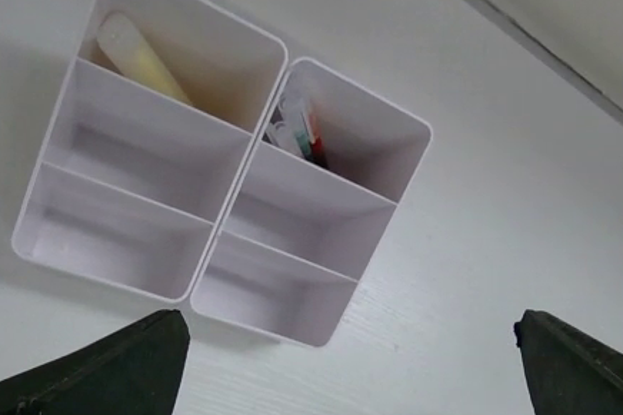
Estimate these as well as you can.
Q: The yellow highlighter @ (142, 59) would vanish from the frame earliest under a pan in which direction, left or right?
[A] left
[B] right
A: B
Q: After giving the photo a quarter turn to the right, is the gripper below or above the yellow highlighter @ (142, 59)?
[A] above
[B] below
A: B
